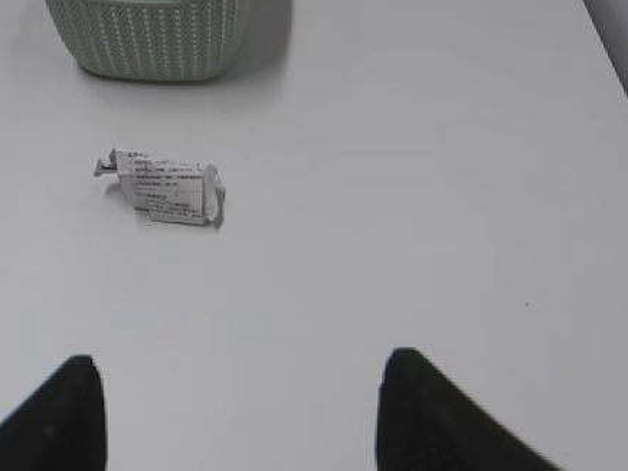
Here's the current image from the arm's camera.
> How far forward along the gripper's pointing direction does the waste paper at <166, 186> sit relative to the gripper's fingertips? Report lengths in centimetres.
30.6
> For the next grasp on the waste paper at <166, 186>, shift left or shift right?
left
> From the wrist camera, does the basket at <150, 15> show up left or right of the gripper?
left
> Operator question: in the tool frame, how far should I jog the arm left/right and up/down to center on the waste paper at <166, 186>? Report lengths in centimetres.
4.2 left, 6.2 down
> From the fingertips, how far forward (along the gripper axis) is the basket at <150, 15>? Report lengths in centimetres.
39.5
